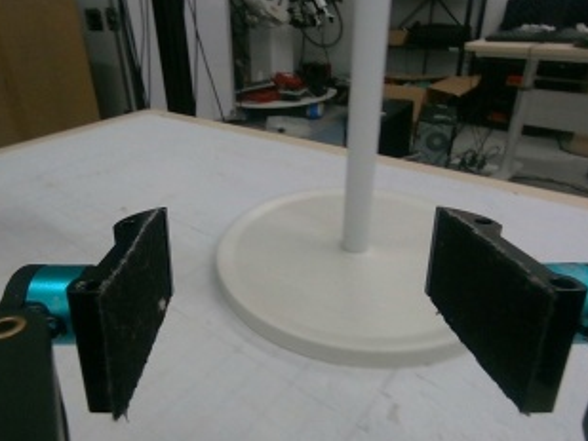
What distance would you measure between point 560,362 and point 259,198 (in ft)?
1.154

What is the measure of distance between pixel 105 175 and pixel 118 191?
0.057 metres

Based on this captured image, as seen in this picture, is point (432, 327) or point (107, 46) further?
point (107, 46)

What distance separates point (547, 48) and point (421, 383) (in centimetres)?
143.2

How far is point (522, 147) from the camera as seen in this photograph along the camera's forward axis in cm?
237.1

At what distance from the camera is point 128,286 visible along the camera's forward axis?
75 millimetres

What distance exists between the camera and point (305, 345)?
0.232m

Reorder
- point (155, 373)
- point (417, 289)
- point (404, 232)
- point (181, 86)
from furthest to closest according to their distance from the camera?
point (181, 86) → point (404, 232) → point (417, 289) → point (155, 373)

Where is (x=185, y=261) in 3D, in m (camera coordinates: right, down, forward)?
(-0.085, 0.032, 0.316)

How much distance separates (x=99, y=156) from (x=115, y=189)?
12.0 cm

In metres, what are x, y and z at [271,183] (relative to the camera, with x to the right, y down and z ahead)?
(-0.026, -0.040, 0.446)

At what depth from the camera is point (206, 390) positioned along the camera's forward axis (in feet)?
0.697

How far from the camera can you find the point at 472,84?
8.645ft

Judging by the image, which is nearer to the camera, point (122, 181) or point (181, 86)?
point (122, 181)

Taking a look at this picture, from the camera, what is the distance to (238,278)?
0.278 m

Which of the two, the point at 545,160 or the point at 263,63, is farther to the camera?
the point at 263,63

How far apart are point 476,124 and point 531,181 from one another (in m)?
0.968

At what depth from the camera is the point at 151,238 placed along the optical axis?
88mm

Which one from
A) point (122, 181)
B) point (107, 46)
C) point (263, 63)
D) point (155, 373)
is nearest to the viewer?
point (155, 373)

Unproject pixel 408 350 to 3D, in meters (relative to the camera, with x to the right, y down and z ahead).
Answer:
(0.060, 0.069, 0.226)

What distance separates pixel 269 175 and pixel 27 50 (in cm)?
175.2

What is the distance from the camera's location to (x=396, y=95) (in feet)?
8.466

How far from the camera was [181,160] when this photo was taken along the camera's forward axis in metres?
0.509
